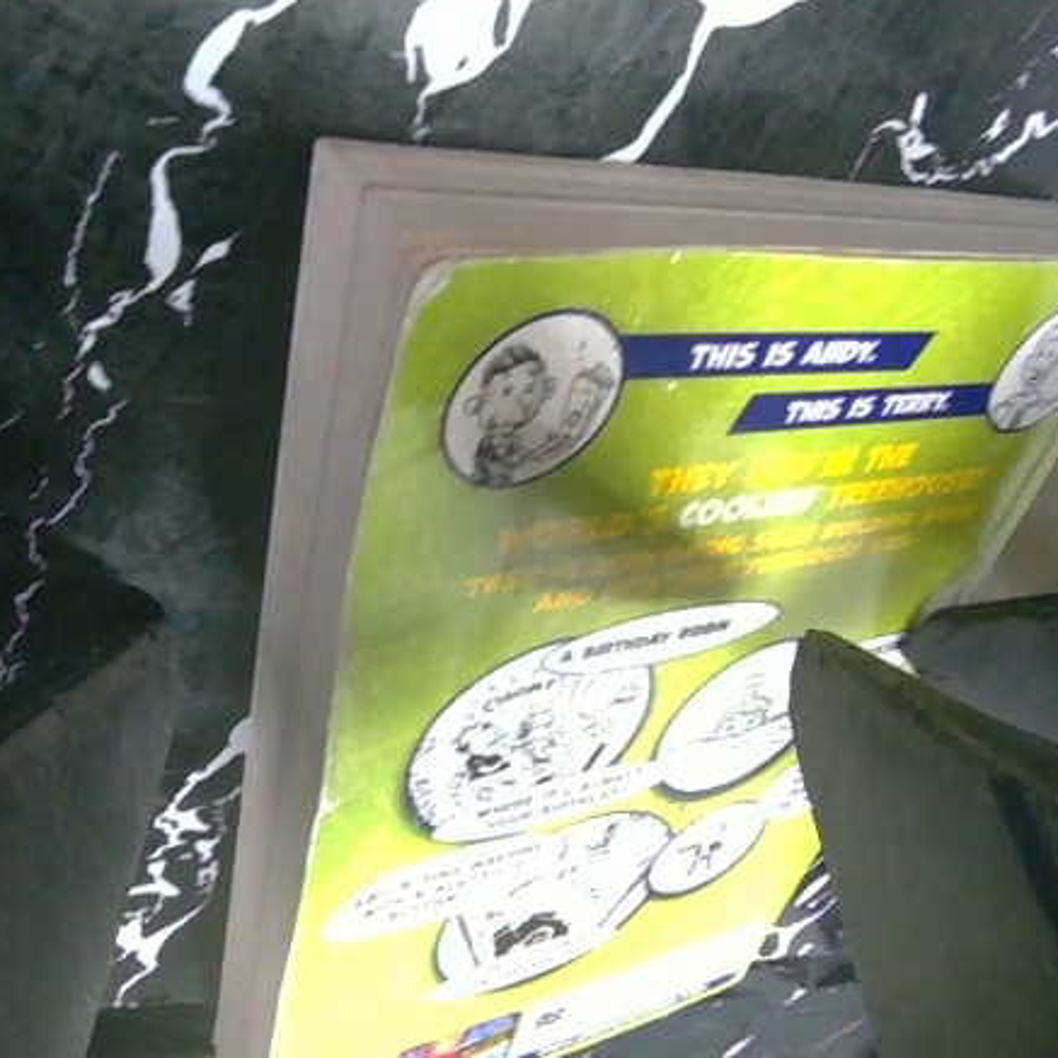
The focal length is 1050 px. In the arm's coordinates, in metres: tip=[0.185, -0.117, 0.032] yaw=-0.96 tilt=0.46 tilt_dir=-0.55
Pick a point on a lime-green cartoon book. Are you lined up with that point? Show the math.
Lime-green cartoon book: pixel (625, 637)
Spot straight below the gripper: (477, 650)
Gap right in the image ≈ 0.020 m
Gap up in the image ≈ 0.001 m
Image right, in the arm's axes = (cos(yaw), sin(yaw)) = (cos(-0.96), sin(-0.96)) = (0.574, -0.819)
Image up, in the arm's axes = (-sin(yaw), cos(yaw)) = (0.819, 0.574)
Move = gap right · image right + gap up · image up = 0.020 · (0.574, -0.819) + 0.001 · (0.819, 0.574) = (0.012, -0.016) m
New position = tip + move = (0.185, -0.117) + (0.012, -0.016) = (0.197, -0.133) m
Distance to move = √(0.012² + (-0.016)²) = 0.02000 m
Lined up (within 0.02 m)? 0.02000 ≥ 0.02, so no
